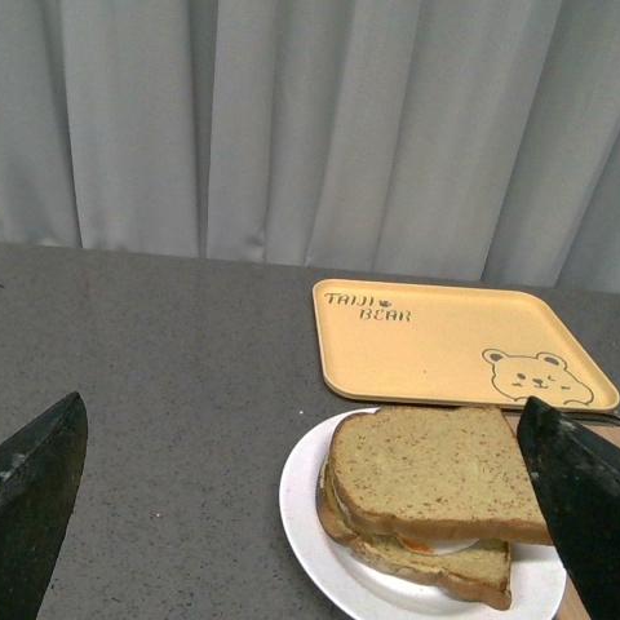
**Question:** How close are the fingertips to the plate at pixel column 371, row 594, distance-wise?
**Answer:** ~283 millimeters

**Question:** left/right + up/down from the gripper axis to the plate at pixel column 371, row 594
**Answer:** right by 67 millimeters, down by 250 millimeters

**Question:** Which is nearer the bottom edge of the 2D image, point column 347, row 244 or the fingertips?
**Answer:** the fingertips

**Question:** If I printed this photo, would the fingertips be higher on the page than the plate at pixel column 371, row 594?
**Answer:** yes

